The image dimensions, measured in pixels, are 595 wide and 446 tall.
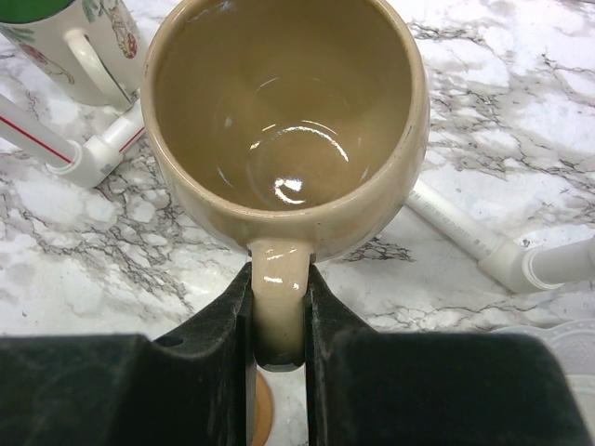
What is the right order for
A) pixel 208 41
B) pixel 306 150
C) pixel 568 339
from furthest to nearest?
pixel 568 339
pixel 306 150
pixel 208 41

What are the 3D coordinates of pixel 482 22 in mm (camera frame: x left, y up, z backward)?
(-198, 221, -392)

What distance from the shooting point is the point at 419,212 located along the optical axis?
32.2cm

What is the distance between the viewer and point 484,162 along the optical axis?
0.349 m

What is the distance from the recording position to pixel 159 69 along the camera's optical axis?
0.115 m

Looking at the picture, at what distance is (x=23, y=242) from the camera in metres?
0.349

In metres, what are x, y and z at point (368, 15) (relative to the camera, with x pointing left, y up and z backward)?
(-0.023, 0.072, -0.124)

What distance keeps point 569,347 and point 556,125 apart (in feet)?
0.690

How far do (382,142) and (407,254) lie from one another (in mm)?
198

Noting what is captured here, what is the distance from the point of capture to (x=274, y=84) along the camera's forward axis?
163 millimetres

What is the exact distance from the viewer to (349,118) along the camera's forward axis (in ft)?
0.548

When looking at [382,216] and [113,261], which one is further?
[113,261]

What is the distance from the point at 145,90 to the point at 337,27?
75mm

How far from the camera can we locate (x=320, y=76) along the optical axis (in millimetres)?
159

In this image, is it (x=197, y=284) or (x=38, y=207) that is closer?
(x=197, y=284)

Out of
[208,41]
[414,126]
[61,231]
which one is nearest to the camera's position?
[414,126]

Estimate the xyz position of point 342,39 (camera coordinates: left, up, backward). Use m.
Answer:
(-0.016, 0.072, -0.140)

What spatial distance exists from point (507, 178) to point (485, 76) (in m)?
0.114

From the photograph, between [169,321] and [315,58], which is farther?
[169,321]

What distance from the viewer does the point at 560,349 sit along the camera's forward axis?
0.297 m

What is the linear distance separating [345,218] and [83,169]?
0.993 ft

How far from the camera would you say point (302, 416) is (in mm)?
296

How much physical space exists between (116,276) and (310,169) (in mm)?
248
